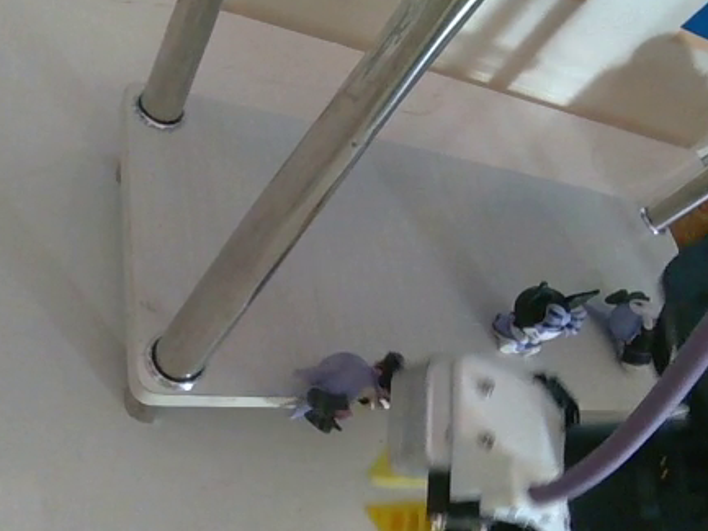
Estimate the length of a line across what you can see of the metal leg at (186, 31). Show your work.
Physical size ≈ 2.1 cm
Opposite edges: (169, 25), (209, 39)
Apparent size = √((209 − 169)² + (39 − 25)²) = 42 px
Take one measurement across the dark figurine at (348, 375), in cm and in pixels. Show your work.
Physical size ≈ 3.2 cm
Opposite edges: (348, 353), (348, 415)
Apparent size = 415 − 353 = 62 px
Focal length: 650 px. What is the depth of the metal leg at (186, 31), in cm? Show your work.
Depth = focal length × physical size / apparent size = 650 × 2.1 / 42 = 32.5 cm
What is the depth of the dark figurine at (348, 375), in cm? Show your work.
Depth = focal length × physical size / apparent size = 650 × 3.2 / 62 = 33.5 cm
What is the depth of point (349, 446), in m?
0.415
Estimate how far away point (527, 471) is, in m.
0.225
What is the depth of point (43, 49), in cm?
44.1
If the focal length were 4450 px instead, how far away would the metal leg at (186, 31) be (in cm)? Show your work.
Depth = focal length × physical size / apparent size = 4450 × 2.1 / 42 = 222.5 cm
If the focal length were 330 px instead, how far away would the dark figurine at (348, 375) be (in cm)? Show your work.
Depth = focal length × physical size / apparent size = 330 × 3.2 / 62 = 17.0 cm
